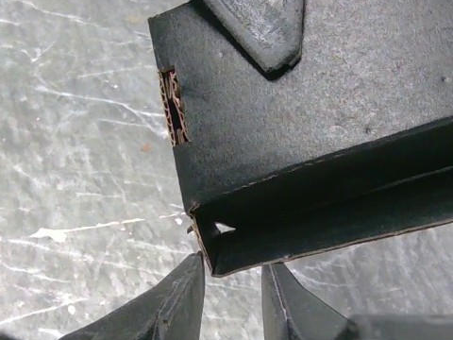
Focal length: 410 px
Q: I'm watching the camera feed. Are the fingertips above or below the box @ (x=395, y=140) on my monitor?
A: The fingertips appear below the box @ (x=395, y=140) in the picture.
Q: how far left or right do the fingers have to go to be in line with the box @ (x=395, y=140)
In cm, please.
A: 4.9 centimetres to the right, more or less.
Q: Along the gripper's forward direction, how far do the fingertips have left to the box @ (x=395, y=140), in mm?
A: 11 millimetres or so.
